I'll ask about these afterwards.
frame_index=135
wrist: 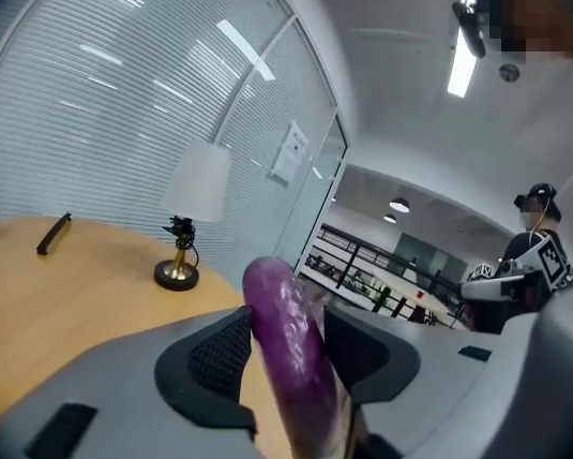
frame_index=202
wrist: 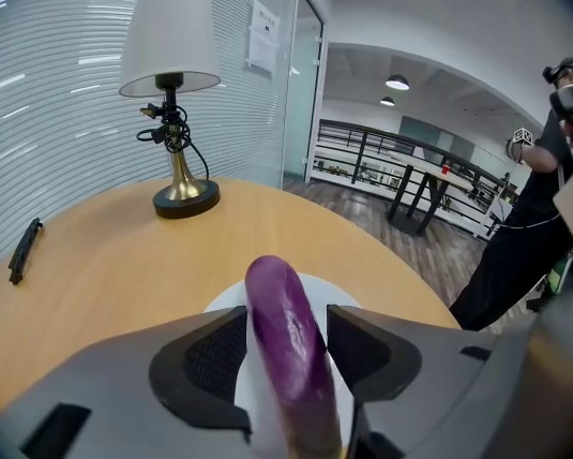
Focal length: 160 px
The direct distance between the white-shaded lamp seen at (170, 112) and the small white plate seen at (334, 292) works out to 13.4 in.
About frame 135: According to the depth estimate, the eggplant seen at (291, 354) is 3.2 in from the camera.
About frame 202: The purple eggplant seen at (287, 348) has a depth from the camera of 3.1 in.
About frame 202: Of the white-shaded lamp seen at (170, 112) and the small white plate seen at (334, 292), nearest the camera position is the small white plate.
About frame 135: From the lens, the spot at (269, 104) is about 37.2 in away.
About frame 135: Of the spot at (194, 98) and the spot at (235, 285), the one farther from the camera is the spot at (235, 285).
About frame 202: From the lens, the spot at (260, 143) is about 46.2 in away.
